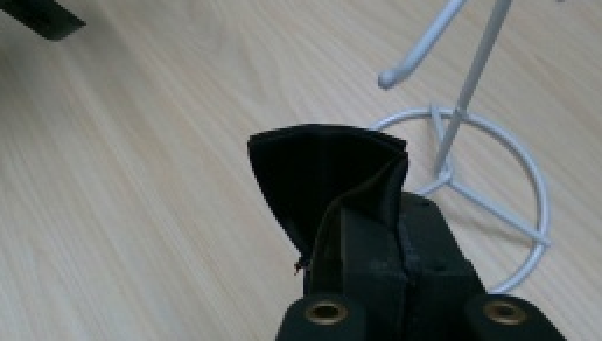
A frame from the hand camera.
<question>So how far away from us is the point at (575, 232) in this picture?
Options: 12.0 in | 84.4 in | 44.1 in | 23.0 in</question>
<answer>12.0 in</answer>
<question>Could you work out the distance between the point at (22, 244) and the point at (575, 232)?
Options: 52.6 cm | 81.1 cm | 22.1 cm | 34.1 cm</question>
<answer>34.1 cm</answer>
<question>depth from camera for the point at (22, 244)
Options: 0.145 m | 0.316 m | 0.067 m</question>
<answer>0.316 m</answer>
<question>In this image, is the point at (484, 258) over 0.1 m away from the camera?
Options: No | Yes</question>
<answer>Yes</answer>
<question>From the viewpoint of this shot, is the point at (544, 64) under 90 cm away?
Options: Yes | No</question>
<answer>Yes</answer>
